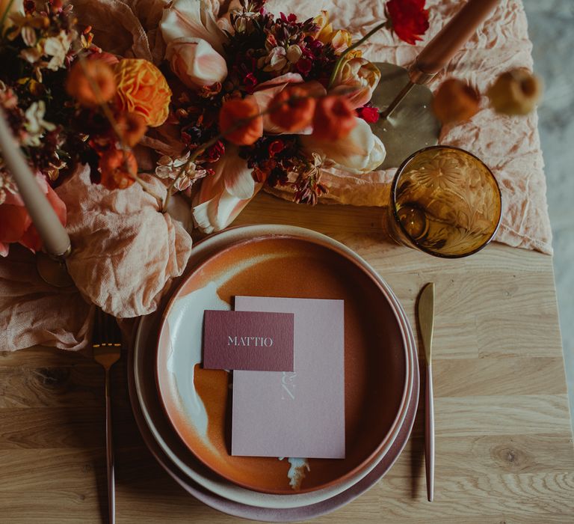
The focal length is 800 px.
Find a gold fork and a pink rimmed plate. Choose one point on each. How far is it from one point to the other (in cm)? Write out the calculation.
Gold fork: at (107, 360), depth ≈ 76.2 cm
Pink rimmed plate: at (202, 474), depth ≈ 72.9 cm
Offset in the image plane ≈ 13.7 cm
Depth offset = 76.2 − 72.9 = 3.3 cm
Distance = √(offset in the image plane² + depth offset²) = √(13.7² + 3.3²) = 14.1 cm
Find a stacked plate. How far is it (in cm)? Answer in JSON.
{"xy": [205, 394], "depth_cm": 76.1}
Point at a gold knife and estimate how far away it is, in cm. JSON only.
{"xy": [429, 403], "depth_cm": 78.8}
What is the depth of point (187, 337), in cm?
76.3
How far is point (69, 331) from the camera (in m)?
0.761
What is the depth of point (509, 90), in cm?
51.7
